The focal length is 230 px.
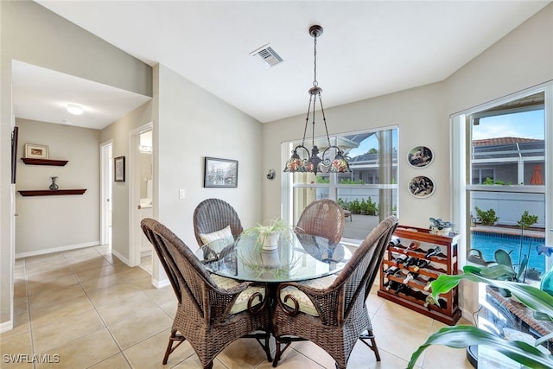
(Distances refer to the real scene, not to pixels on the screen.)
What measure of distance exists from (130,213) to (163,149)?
52.1 inches

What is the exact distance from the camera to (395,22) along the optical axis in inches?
72.5

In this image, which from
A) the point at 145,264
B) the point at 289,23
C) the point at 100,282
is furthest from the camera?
the point at 145,264

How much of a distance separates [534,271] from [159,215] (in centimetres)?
356

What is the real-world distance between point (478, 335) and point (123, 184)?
4247 millimetres

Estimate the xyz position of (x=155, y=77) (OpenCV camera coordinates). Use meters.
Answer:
(-1.50, -1.33, 2.90)

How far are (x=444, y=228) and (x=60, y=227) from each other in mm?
5974

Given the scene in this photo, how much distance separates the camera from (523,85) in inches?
66.7

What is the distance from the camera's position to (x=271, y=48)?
7.62ft

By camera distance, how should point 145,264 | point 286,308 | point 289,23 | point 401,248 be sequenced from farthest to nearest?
point 145,264 → point 401,248 → point 289,23 → point 286,308

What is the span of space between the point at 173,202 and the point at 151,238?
162 cm

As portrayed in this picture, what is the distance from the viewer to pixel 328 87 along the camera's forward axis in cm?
287

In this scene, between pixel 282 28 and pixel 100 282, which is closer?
pixel 282 28

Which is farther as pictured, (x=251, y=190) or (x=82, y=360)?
(x=251, y=190)

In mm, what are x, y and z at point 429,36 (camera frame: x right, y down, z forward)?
(1256, -1217, 1926)

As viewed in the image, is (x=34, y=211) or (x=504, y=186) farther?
(x=34, y=211)

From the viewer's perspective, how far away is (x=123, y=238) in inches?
147

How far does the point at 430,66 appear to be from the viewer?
2.30 metres

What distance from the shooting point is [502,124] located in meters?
2.00

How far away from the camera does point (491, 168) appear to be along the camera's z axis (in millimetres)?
2127

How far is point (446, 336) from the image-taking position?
0.70 meters

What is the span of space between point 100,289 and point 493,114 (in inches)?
179

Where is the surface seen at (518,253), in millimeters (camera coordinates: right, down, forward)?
(2021, 576, 1949)
